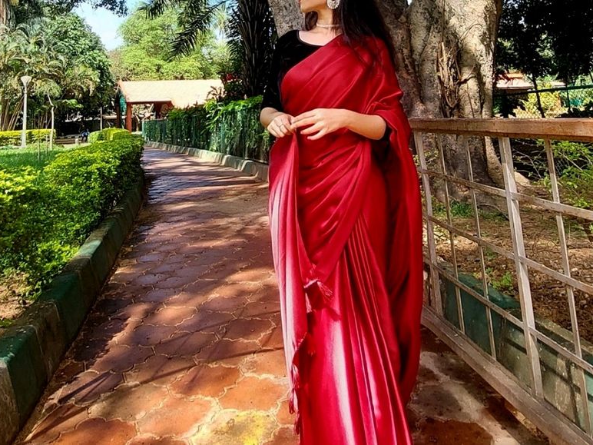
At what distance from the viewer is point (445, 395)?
211cm

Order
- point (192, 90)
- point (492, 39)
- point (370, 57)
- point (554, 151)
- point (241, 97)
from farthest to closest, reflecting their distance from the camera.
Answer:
point (192, 90)
point (241, 97)
point (492, 39)
point (554, 151)
point (370, 57)

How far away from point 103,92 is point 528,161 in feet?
119

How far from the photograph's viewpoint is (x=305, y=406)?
1470 millimetres

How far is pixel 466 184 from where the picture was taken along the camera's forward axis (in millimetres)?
2016

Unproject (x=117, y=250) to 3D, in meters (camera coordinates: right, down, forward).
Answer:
(-1.59, 0.24, 4.47)

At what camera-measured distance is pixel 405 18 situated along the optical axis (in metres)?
4.67

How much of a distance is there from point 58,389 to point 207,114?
13.5 metres

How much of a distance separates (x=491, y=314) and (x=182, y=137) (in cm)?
1857

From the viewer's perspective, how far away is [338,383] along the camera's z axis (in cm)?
142

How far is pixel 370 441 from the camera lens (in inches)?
54.4

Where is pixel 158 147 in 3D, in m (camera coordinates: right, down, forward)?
(-6.69, -3.65, 24.45)

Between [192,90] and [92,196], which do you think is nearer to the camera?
[92,196]

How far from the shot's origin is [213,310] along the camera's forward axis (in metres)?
3.17

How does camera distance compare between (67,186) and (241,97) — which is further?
(241,97)

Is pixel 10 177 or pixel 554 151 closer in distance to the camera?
pixel 554 151

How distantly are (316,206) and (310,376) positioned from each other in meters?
0.50

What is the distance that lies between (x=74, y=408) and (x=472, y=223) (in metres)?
2.88

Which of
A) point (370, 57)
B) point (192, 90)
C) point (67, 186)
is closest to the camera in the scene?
point (370, 57)

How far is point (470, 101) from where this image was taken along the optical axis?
442 cm

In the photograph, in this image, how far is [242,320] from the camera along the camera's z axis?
2.98m

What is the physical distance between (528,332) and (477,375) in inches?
24.4

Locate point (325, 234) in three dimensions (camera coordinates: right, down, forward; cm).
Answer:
(8, 3, 148)
